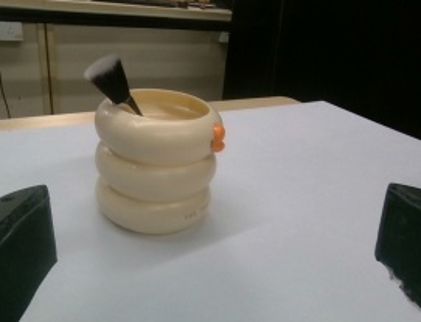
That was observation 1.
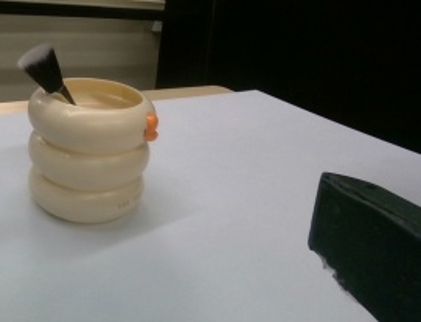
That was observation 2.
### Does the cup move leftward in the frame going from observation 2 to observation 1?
no

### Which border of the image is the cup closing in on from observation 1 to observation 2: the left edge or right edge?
left edge

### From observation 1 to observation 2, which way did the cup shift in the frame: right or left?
left

